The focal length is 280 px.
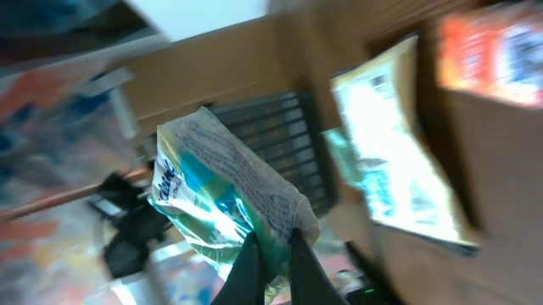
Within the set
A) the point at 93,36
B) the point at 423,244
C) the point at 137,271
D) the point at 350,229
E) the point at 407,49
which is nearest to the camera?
the point at 407,49

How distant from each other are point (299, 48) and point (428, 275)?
1.747 feet

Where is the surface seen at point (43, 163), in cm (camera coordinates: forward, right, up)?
(102.8, -85.0, -4.8)

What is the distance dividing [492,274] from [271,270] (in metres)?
0.285

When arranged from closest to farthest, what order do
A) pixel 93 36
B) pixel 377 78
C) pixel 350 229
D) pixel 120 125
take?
pixel 377 78 < pixel 350 229 < pixel 93 36 < pixel 120 125

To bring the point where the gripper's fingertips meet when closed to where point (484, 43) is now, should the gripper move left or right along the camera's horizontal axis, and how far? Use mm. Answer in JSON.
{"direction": "right", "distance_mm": 125}

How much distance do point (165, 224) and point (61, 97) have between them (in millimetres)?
856

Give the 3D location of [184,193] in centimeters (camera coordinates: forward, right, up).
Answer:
(11.0, -3.4, -1.7)

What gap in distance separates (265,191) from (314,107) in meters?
0.605

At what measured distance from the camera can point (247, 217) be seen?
0.296 feet

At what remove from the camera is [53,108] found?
1002 mm

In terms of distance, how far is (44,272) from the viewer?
1105mm

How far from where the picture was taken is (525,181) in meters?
0.196

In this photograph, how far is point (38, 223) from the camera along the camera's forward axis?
1.074 metres

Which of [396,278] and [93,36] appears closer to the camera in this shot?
[396,278]

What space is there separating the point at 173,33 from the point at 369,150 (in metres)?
0.845

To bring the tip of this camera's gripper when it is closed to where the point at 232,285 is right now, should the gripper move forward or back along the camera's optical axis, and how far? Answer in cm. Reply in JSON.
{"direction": "back", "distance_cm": 3.4}

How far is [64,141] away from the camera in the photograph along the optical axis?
40.34 inches

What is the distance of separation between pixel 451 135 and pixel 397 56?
8.9 cm

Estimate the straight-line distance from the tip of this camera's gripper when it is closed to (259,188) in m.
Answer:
0.022

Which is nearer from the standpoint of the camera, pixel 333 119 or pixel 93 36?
pixel 333 119

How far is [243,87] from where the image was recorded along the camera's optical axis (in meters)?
1.023

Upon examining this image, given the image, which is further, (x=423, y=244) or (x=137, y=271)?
(x=137, y=271)

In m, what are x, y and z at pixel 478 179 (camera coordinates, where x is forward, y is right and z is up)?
(0.238, 0.184, -0.024)

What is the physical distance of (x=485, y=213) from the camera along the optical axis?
243mm

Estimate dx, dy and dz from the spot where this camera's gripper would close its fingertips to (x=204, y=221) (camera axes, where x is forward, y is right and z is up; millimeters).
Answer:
(12, -25, 8)

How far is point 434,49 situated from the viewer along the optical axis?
0.240 meters
